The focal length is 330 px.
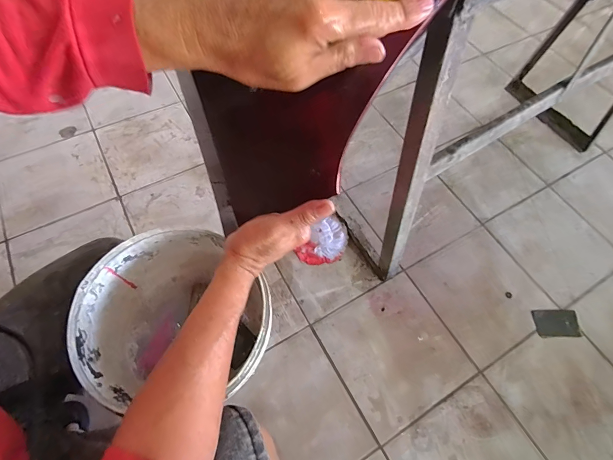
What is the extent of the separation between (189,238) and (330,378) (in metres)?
0.451

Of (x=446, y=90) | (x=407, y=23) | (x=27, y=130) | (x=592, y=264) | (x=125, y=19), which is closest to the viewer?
(x=125, y=19)

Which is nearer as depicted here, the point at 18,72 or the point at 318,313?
the point at 18,72

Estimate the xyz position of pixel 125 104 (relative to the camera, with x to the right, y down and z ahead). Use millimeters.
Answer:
(-629, -435, 1140)

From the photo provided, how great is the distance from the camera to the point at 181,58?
0.236 metres

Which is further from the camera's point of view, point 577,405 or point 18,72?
point 577,405

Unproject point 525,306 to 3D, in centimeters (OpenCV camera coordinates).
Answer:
(57.2, 20.0, 85.8)

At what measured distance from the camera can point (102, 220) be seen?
920mm

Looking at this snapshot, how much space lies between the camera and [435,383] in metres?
0.762

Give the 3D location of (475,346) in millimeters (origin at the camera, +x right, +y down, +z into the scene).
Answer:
(415, 286, 803)

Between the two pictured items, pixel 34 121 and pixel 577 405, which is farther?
pixel 34 121

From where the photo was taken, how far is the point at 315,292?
856 millimetres

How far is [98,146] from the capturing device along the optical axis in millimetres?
1026

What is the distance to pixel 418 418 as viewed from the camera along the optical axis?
735mm

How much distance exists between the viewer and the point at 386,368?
2.536ft

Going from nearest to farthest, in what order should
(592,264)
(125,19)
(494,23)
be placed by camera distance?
(125,19), (592,264), (494,23)

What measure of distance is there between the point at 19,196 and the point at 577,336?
154.2 cm

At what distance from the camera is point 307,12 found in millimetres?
210

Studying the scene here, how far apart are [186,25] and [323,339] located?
72.0 cm

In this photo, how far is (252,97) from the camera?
76.4cm

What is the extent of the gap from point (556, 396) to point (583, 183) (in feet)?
2.260

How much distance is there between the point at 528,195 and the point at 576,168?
22.2 centimetres

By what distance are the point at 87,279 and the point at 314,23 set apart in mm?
521
